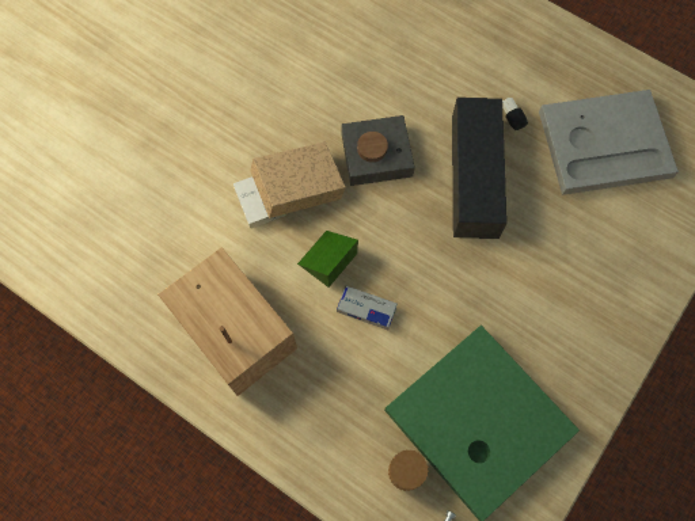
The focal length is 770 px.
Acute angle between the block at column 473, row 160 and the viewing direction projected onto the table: 2 deg
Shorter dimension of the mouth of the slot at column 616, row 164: 23 millimeters
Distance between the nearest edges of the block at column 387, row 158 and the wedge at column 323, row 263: 54 millimeters
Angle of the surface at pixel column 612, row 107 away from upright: 90 deg
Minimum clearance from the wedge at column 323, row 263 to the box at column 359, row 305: 14 millimeters
